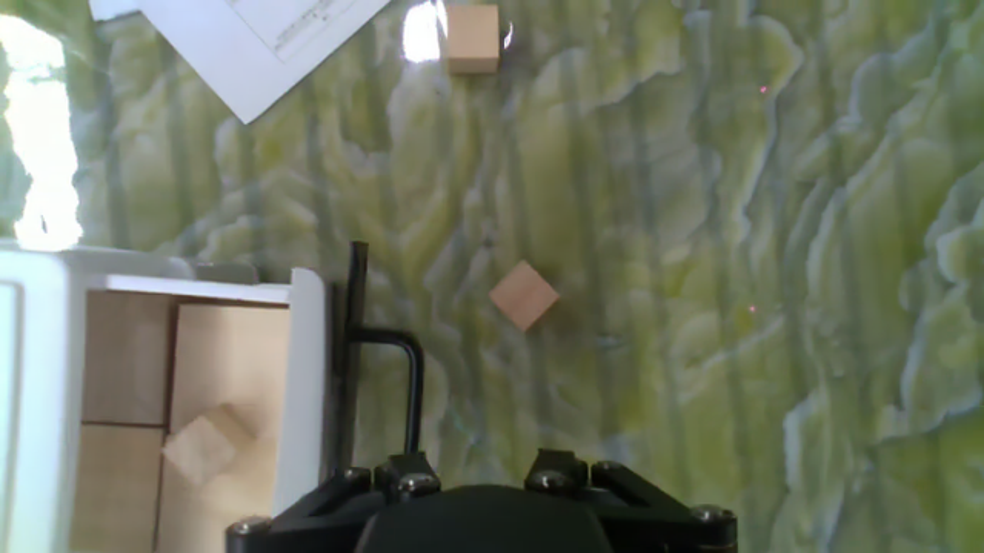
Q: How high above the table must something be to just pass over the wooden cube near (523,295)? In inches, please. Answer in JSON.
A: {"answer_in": 1.2}
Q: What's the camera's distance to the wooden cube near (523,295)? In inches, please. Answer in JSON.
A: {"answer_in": 15.6}
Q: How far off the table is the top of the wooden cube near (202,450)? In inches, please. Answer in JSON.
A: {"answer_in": 6.7}
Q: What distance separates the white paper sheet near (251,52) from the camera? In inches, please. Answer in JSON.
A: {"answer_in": 16.5}
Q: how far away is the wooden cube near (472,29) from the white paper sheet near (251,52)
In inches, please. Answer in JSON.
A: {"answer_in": 5.3}
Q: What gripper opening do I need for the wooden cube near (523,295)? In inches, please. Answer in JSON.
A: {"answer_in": 1.1}
